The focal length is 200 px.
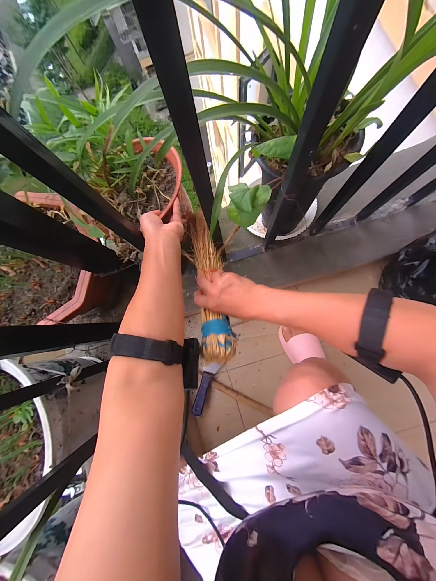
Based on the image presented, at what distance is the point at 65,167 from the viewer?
187 mm

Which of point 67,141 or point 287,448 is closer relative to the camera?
point 287,448

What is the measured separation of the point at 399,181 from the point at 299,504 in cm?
56.2

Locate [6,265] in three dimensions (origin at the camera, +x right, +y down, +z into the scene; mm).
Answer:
(-435, -51, 417)

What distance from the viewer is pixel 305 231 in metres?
0.561

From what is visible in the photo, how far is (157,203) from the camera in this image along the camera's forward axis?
15.89 inches

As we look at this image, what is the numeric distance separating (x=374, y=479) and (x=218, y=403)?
0.481 m

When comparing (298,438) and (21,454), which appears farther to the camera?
(21,454)

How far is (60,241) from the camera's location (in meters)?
0.296

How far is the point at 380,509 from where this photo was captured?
17.4 cm

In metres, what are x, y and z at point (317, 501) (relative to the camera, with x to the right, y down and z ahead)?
(0.095, 0.202, 0.194)

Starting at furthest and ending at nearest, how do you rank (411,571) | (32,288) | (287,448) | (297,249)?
1. (297,249)
2. (32,288)
3. (287,448)
4. (411,571)

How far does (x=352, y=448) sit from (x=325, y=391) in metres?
0.061

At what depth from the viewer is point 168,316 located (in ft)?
0.830

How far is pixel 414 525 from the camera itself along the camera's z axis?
156 millimetres

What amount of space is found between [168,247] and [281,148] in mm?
204

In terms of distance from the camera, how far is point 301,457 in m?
0.257

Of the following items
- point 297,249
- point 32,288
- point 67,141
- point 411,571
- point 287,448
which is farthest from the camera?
point 297,249

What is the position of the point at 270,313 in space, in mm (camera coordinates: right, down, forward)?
(75, 32, 287)

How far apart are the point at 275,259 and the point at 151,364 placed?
1.469ft

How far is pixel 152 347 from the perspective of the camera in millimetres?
223

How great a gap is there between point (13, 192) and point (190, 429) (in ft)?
2.341
